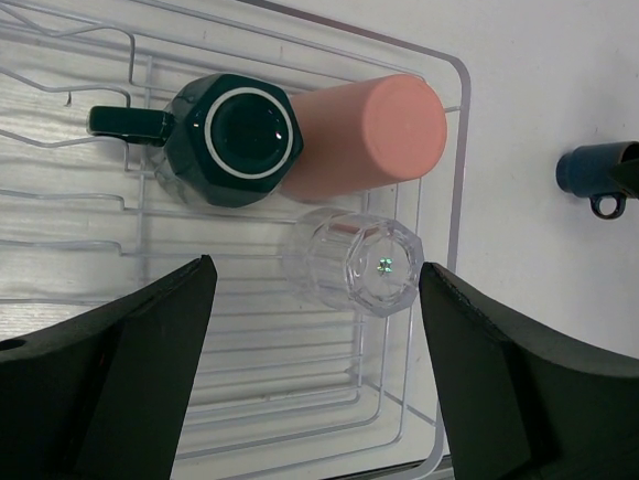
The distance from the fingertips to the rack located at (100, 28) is twenty-seven centimetres.
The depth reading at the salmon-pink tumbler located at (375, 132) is twenty-four centimetres.
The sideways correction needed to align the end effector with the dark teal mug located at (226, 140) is five centimetres left.
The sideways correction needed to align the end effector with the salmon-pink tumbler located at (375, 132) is three centimetres right.
